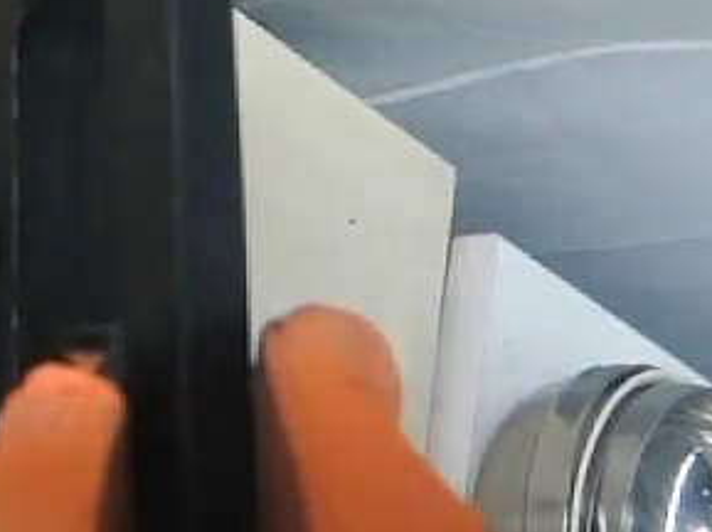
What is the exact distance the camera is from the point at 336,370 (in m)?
0.108

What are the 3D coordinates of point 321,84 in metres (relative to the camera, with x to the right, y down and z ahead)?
(-0.014, -0.078, 0.524)

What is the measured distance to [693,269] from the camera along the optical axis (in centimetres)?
72.8

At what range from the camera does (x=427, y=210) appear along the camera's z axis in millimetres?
573

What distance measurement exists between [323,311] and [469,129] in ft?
1.674

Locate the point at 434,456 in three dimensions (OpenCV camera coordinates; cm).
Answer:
(3.2, 8.0, 54.6)

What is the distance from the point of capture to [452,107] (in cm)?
60.4

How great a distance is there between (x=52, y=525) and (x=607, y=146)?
1.835 ft

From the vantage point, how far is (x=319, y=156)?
1.698 ft

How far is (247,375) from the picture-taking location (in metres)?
0.112

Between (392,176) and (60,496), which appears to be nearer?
(60,496)

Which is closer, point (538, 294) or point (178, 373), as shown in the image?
point (178, 373)

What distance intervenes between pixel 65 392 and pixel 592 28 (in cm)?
45.1

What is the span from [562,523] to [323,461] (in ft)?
1.332

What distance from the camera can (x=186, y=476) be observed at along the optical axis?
0.108m

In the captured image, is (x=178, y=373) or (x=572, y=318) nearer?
(x=178, y=373)

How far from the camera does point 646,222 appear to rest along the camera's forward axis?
2.252 ft

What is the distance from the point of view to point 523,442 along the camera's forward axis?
516mm

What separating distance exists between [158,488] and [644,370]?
431 millimetres

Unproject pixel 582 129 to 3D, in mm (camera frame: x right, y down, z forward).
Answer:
(109, -67, 603)

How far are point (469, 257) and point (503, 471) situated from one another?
10.3cm
